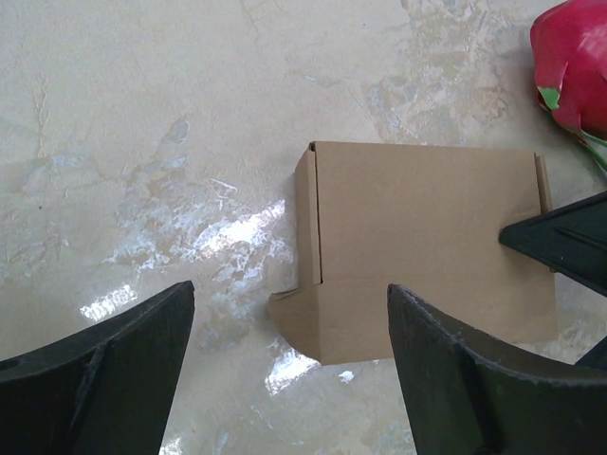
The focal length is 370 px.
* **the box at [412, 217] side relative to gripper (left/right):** right
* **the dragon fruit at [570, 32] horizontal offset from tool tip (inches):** 8.3 to the right
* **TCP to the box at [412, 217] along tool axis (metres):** 0.090
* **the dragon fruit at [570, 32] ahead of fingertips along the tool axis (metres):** 0.219
